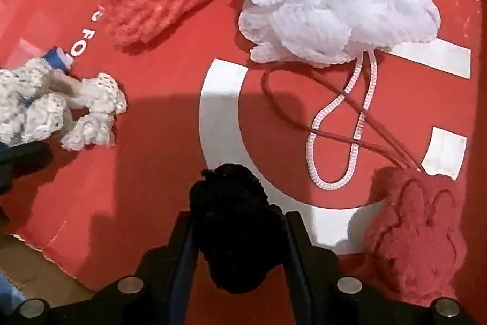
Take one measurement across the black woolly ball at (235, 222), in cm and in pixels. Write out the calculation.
Physical size ≈ 4.6 cm
Edges: (213, 170), (262, 282)
Size in pixels = √((262 - 213)² + (282 - 170)²) = 122 px
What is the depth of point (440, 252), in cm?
9.7
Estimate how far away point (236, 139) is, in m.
0.158
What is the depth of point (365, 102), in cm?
15.0
